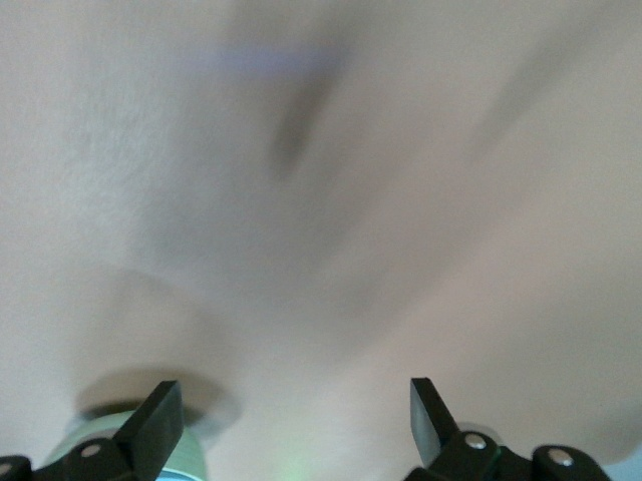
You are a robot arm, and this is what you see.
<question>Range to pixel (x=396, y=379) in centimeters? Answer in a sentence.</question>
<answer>The distance between the lens and pixel (x=396, y=379) is 33.6 cm.</answer>
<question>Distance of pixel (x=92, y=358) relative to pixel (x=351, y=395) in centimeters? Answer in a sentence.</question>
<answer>Going straight from pixel (x=351, y=395) to pixel (x=92, y=358) covers 20.8 cm.</answer>
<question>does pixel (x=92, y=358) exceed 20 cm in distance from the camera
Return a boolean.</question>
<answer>True</answer>
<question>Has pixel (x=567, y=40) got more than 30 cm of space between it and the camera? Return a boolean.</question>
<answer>False</answer>
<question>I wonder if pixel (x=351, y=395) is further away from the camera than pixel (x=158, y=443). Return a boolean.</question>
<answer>True</answer>
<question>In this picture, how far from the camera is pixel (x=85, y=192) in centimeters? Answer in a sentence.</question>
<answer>Pixel (x=85, y=192) lies at roughly 18.3 cm from the camera.</answer>
